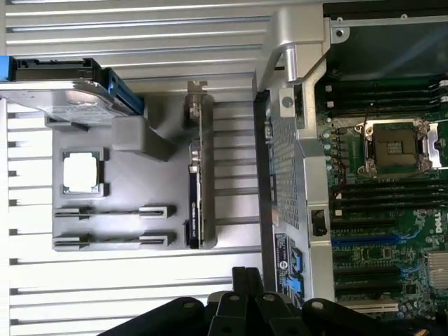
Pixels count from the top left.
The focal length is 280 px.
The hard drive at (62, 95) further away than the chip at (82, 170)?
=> no
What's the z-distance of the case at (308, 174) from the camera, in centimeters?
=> Estimated at 20.6 cm.
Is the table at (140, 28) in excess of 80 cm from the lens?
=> no
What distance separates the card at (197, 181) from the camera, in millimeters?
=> 295 mm, roughly.
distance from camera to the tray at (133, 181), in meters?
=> About 0.367 m.
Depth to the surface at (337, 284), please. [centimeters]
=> 35.1 cm, roughly.
